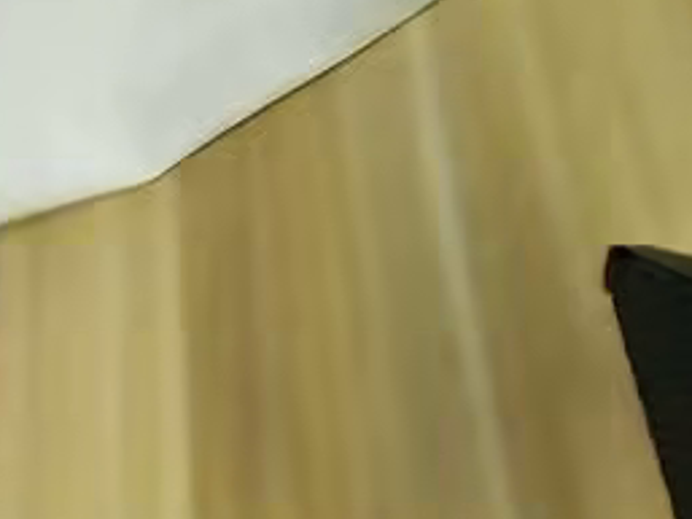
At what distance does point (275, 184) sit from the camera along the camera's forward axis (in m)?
0.222

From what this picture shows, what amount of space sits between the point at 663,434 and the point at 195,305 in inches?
6.16

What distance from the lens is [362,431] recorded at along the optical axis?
0.194 m

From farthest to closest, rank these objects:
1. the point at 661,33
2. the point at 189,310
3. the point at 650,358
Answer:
the point at 189,310
the point at 661,33
the point at 650,358

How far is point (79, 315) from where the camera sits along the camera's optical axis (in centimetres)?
25.2

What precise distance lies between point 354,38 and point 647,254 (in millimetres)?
137

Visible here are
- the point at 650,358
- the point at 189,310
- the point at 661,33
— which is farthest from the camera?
the point at 189,310

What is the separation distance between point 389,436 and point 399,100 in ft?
0.268

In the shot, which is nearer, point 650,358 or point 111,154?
point 650,358

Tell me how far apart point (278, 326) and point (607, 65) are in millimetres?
101

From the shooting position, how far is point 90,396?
0.243m

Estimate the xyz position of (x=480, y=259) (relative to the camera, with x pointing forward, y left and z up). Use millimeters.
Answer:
(186, -30, 0)

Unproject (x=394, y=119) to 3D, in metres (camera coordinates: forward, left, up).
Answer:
(0.206, -0.012, 0.036)

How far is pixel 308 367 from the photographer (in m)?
0.205

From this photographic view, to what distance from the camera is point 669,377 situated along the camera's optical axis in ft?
0.297

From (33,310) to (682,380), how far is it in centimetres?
22.2

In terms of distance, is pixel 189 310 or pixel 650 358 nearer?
pixel 650 358

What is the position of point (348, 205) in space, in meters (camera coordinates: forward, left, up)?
(0.208, -0.001, 0.014)

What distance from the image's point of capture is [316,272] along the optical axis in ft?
0.688

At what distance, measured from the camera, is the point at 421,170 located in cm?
19.9

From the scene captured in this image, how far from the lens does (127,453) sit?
231 mm

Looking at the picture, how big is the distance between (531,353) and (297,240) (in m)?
0.068
